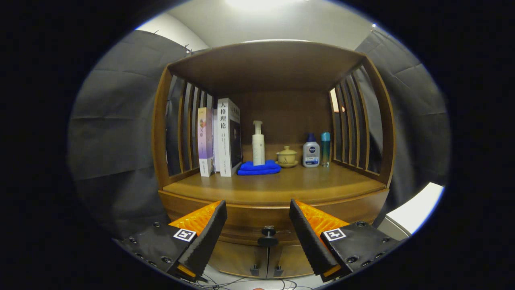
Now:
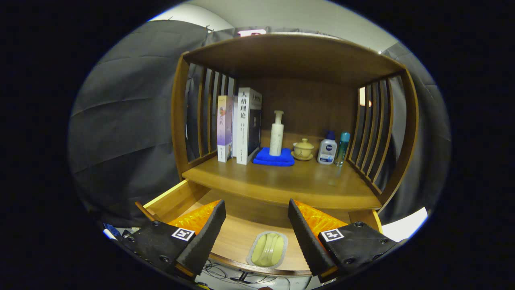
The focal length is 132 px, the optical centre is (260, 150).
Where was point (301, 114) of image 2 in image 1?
[279, 124]
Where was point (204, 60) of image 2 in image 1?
[185, 72]
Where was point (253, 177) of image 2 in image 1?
[240, 186]
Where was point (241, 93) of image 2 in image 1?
[220, 104]
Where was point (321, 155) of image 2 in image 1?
[306, 159]
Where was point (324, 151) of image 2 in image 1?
[308, 154]
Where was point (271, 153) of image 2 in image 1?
[255, 163]
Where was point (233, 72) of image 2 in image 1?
[211, 89]
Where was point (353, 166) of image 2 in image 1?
[340, 163]
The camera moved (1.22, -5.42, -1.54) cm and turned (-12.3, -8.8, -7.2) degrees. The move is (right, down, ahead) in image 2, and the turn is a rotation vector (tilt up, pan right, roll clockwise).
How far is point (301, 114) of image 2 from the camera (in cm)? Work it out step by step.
Match in image 1: (279, 124)
Lens distortion: too large to triangulate
Depth by eye ≈ 50.3 cm
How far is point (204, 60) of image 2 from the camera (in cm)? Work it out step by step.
Match in image 1: (185, 72)
Lens distortion: too large to triangulate
Depth by eye ≈ 26.3 cm
